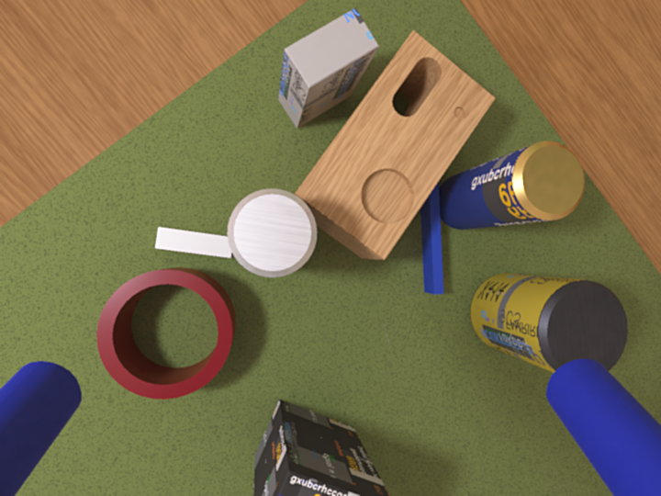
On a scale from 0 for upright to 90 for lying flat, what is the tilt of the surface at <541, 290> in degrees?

About 0 degrees

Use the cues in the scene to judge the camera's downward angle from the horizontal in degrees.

About 81 degrees

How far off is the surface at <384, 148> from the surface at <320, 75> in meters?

About 0.07 metres

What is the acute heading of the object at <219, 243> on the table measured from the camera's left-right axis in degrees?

About 8 degrees

